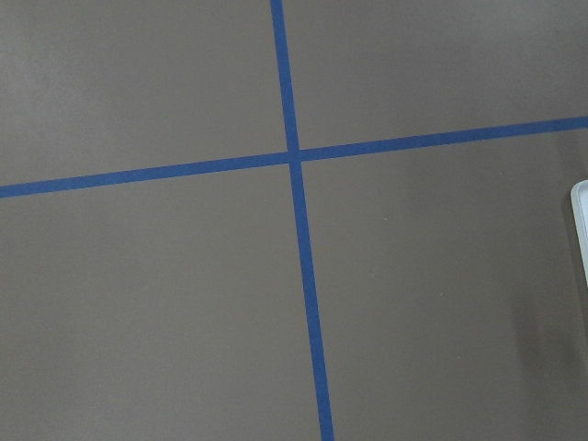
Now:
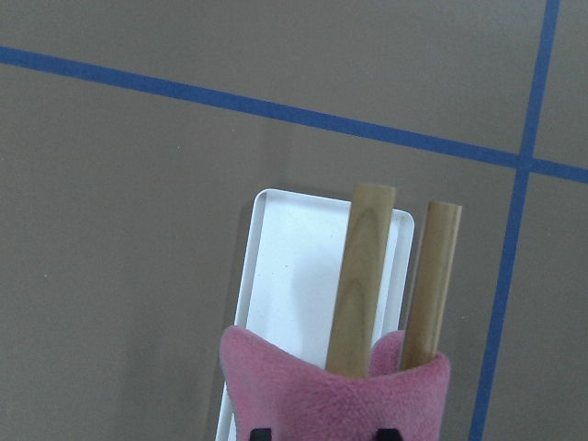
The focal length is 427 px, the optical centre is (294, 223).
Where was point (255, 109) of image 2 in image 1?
[545, 127]
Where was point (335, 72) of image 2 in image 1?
out of view
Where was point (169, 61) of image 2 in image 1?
[474, 114]
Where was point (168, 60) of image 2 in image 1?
[473, 114]
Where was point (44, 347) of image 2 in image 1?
[456, 346]
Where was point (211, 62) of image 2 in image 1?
[503, 105]
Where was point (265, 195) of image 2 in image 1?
[578, 187]
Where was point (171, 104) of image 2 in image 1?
[485, 143]
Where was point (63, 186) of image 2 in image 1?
[432, 224]
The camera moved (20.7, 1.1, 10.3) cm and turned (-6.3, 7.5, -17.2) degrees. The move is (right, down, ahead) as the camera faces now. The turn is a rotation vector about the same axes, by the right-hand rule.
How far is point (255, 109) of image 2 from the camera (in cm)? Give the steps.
In image 1: (545, 127)
Lens distortion: small
Without the rotation = (545, 127) rotated by (6.3, -7.5, 17.2) degrees = (502, 153)
Disparity in x = 502 - 255 = 247 px
Pixels from centre = 502 - 294 = 208 px
Depth = (focal length * move right - pixels from centre * move ahead) / disparity = (427 * 20.7 - 208 * 10.3) / 247 = (8838.9 - 2142.4) / 247 = 6696.5 / 247 = 27.1 cm
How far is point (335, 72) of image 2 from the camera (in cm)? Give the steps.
In image 1: out of view, so can't triangulate
Depth ~ 27.6 cm
